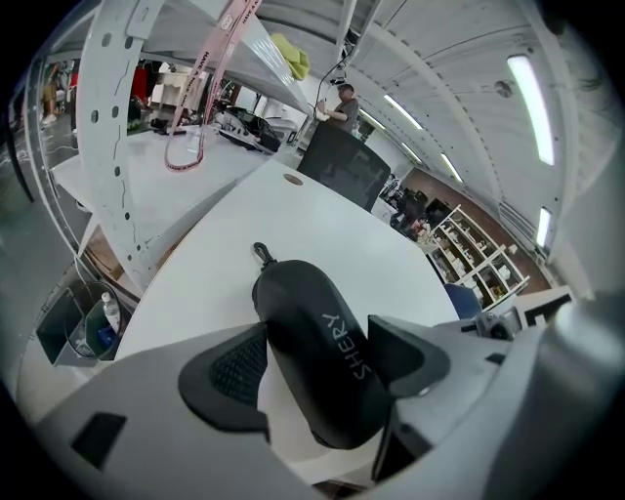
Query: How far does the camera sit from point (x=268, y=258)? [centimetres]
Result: 16.9 cm
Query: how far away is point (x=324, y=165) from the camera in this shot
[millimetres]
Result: 694 mm
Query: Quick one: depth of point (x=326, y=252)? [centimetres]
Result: 24.8 cm
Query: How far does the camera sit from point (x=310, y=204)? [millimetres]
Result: 334 mm
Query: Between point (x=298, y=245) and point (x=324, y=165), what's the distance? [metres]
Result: 0.633 m
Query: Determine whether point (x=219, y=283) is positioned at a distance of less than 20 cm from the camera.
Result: yes
